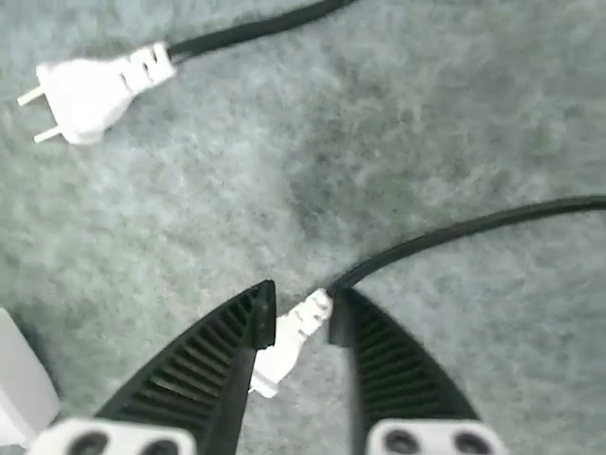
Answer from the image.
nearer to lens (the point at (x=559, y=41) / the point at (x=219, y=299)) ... The point at (x=559, y=41)
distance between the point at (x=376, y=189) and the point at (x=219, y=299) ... 2.6 inches
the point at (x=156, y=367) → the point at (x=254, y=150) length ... 2.8 inches
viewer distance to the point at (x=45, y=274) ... 6.1 inches
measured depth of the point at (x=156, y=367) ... 3.5 inches
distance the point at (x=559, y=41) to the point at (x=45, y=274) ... 7.1 inches
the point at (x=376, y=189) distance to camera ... 5.3 inches
